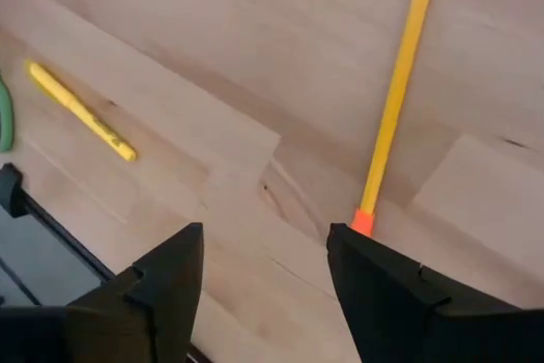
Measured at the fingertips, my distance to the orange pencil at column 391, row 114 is 101 millimetres.
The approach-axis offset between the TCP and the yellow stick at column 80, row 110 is 179 millimetres.
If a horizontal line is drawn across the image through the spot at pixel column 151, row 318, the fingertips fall above it.
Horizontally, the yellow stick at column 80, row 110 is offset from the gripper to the left.
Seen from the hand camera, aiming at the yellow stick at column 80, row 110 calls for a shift up.
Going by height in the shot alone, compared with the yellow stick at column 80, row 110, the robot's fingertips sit lower.
